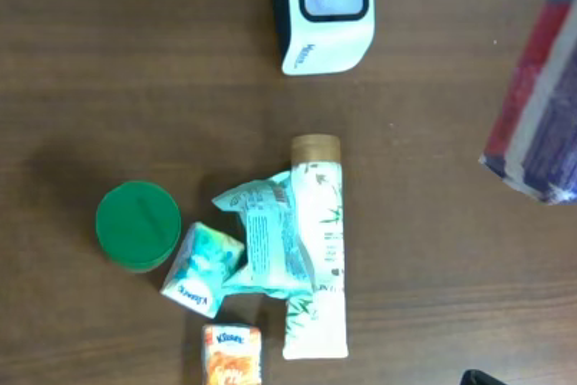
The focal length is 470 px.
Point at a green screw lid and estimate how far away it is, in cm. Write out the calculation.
Location: (138, 220)
Edges: (138, 181), (138, 270)
Size in the image = 270 - 181 = 89 px
Real size: about 6.9 cm
Distance from the camera = focal length * real size / size in the image = 470 * 6.9 / 89 = 36.4 cm
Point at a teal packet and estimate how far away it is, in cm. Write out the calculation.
Location: (208, 254)
Edges: (186, 307), (219, 233)
Size in the image = sqrt((219 - 186)^2 + (307 - 233)^2) = 81 px
Real size: about 7.2 cm
Distance from the camera = focal length * real size / size in the image = 470 * 7.2 / 81 = 41.8 cm
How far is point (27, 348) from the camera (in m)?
0.41
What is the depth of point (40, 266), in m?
0.42
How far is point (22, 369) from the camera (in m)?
0.41
